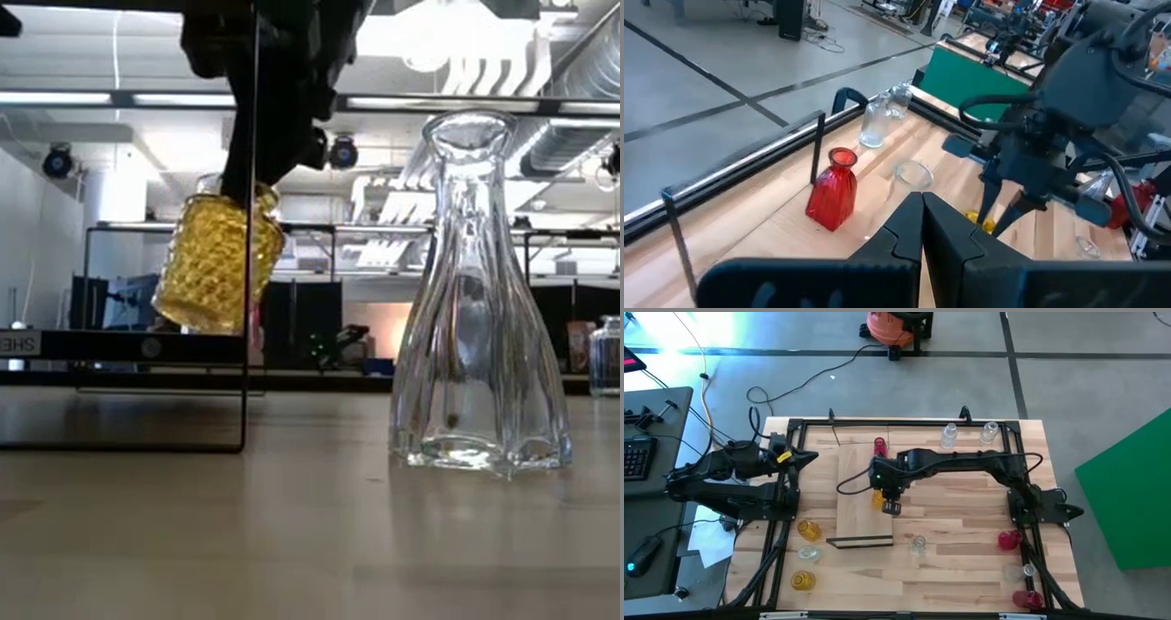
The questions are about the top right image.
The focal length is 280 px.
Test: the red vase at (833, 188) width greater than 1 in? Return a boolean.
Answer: True
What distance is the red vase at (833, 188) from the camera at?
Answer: 36.4 cm.
